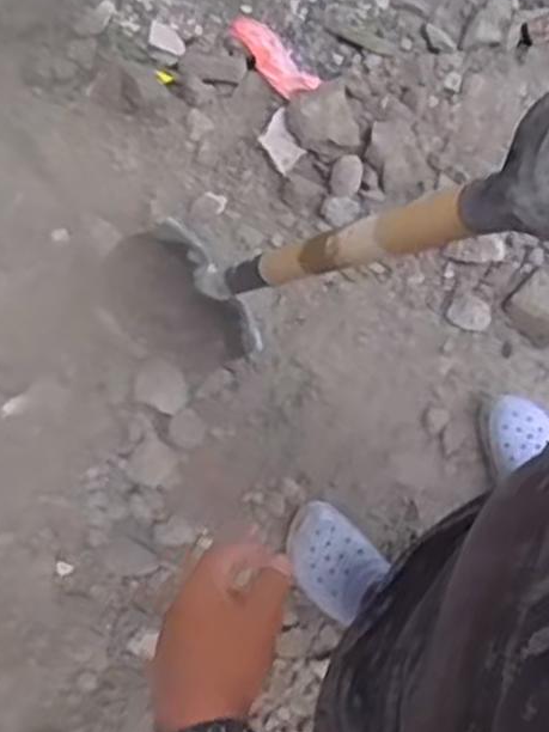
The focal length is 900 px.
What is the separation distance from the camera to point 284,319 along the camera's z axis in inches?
55.14

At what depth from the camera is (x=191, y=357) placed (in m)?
1.338

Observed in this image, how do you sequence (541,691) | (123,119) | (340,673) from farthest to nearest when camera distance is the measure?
(123,119)
(340,673)
(541,691)

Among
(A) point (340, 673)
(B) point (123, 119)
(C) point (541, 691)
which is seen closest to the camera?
(C) point (541, 691)

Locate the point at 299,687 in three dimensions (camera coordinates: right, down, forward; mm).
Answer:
(35, 457, 1328)

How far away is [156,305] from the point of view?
1.286 m

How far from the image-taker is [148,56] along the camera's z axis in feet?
4.430

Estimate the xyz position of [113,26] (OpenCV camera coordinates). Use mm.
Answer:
(-245, -514, 1325)

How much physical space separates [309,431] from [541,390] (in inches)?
15.32

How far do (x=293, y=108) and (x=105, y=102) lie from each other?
29.6 centimetres

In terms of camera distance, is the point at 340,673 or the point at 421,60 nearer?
the point at 340,673

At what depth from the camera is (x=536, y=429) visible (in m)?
1.387

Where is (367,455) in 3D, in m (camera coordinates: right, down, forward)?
(0.143, 0.135, 1.402)

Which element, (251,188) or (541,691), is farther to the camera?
(251,188)

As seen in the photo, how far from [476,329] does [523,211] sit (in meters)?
0.951

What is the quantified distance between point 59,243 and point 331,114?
1.592 ft

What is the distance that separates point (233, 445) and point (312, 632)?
0.295 m

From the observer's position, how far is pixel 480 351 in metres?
1.466

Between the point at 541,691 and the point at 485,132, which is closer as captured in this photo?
the point at 541,691

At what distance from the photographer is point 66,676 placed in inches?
46.23

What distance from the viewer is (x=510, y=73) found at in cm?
150.9

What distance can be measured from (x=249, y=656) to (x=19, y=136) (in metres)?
0.989

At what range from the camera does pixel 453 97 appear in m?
1.499
